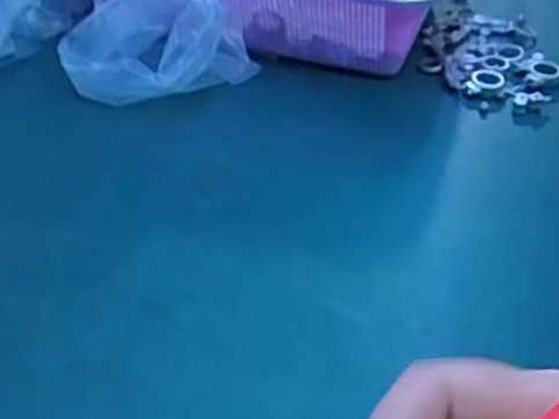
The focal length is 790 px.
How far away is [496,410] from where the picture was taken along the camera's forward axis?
180 mm

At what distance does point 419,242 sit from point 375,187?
0.176 ft

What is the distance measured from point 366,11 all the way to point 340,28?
3.2 cm

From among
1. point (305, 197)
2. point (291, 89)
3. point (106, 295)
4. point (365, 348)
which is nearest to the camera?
point (365, 348)

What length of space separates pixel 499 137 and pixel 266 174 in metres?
0.163

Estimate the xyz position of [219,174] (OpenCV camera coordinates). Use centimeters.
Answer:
(-3.8, -2.3, 51.1)

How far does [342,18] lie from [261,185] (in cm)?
14.1

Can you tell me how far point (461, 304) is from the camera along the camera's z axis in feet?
1.389

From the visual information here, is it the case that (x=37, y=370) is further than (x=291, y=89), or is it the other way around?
(x=291, y=89)

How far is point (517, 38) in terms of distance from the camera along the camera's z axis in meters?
0.604

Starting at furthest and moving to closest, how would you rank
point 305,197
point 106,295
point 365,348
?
point 305,197, point 106,295, point 365,348

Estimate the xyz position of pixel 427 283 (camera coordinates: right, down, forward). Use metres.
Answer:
(0.083, 0.042, 0.435)

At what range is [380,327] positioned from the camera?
15.99 inches

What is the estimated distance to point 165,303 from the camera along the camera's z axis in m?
0.427

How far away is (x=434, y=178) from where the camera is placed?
0.499 metres

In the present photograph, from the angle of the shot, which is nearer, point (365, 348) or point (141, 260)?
point (365, 348)

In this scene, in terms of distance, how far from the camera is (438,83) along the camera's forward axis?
0.578 m

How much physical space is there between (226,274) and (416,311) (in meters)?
0.106

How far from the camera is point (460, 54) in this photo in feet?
1.942

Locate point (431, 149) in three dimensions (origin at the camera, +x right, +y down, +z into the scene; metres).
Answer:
(0.102, -0.040, 0.519)

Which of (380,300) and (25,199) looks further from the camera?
(25,199)

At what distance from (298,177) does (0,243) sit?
182mm

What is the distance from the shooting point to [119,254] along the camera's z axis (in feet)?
1.531
